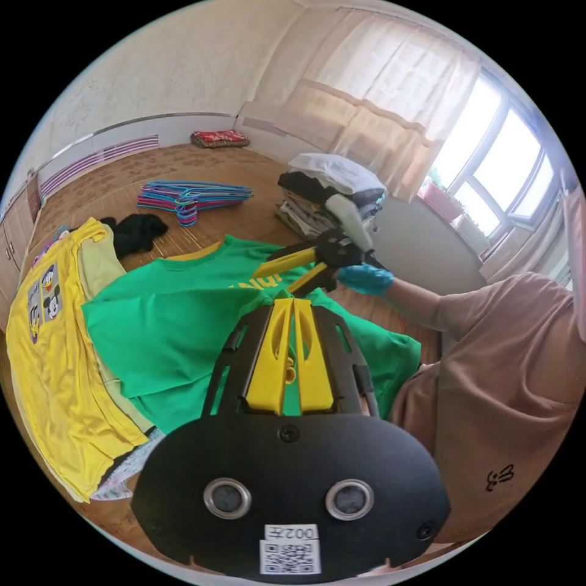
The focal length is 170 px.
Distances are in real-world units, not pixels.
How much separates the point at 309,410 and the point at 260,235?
64.4 cm

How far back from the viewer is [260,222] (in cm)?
67.5

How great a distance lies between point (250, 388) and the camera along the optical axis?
0.07m

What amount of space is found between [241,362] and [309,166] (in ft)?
2.20

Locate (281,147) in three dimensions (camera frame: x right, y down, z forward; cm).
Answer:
(-14.0, -155.3, 137.0)

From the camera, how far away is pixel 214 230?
55.2cm

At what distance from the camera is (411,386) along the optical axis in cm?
30.3

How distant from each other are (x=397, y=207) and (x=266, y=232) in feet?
4.68

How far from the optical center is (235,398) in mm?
60

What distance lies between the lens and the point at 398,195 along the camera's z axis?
1.25 m

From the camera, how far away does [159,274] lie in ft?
1.19

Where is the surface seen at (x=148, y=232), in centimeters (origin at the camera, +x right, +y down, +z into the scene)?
(-45.4, -20.3, 39.0)

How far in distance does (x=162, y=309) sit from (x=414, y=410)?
1.843 feet

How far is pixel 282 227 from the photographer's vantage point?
705 millimetres

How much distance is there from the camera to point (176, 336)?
0.29 m

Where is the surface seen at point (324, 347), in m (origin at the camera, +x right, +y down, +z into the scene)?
(0.015, 0.025, 0.084)

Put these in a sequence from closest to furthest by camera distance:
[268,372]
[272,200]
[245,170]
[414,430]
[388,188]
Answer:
[268,372] < [414,430] < [272,200] < [245,170] < [388,188]

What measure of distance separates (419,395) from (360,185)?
0.63 meters

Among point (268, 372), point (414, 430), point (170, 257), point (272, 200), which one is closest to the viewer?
point (268, 372)

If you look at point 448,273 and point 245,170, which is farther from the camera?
point 448,273

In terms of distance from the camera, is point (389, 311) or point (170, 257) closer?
point (170, 257)

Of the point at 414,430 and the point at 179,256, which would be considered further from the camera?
the point at 179,256

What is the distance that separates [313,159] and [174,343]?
732 mm
